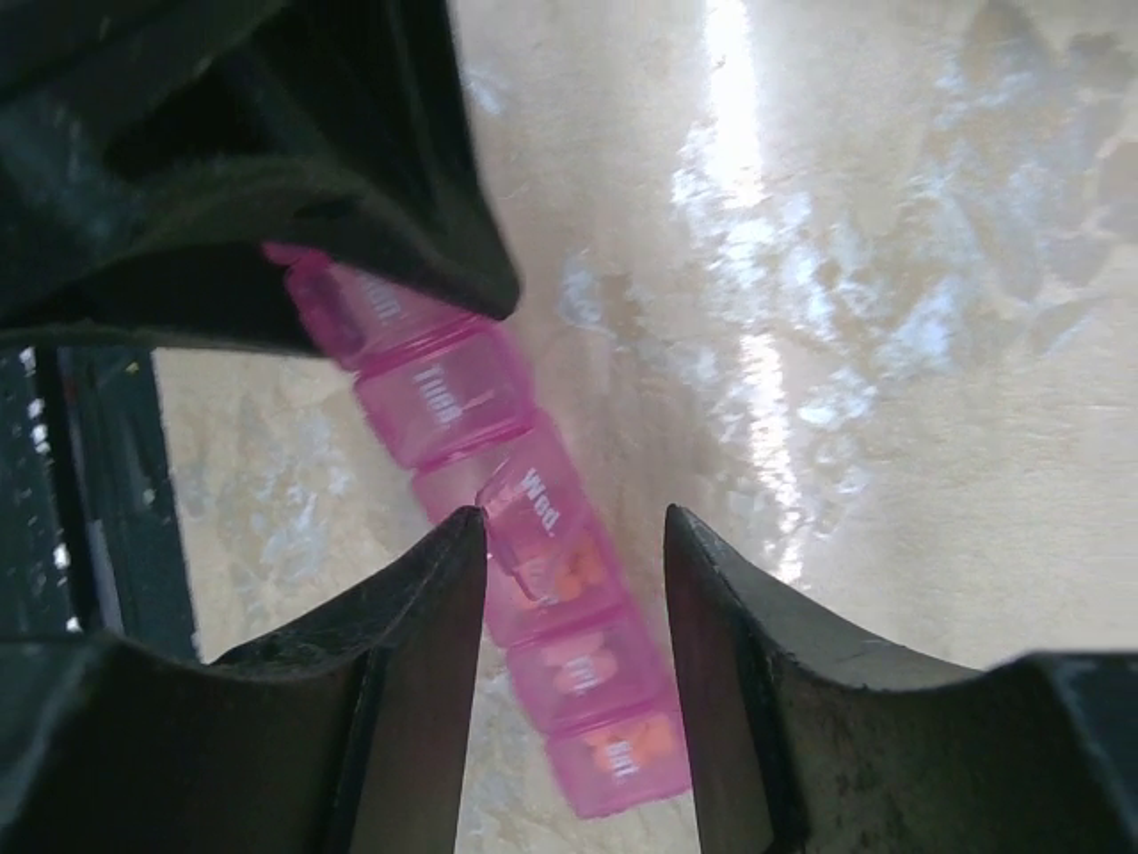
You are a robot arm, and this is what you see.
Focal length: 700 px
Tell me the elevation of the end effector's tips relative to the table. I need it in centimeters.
The drop is 6.3 centimetres.

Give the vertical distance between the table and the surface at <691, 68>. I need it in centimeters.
It's 0.0 centimetres up.

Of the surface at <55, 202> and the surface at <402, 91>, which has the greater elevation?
It's the surface at <55, 202>.

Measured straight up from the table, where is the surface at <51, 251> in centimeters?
Its height is 15.8 centimetres.

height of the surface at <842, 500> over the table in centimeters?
Its height is 0.0 centimetres.

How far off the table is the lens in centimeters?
It's 21.0 centimetres up.

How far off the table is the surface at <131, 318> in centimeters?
Its height is 9.4 centimetres.

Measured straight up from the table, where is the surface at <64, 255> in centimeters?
Its height is 15.8 centimetres.

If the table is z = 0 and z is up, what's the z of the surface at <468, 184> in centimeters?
Its height is 6.6 centimetres.

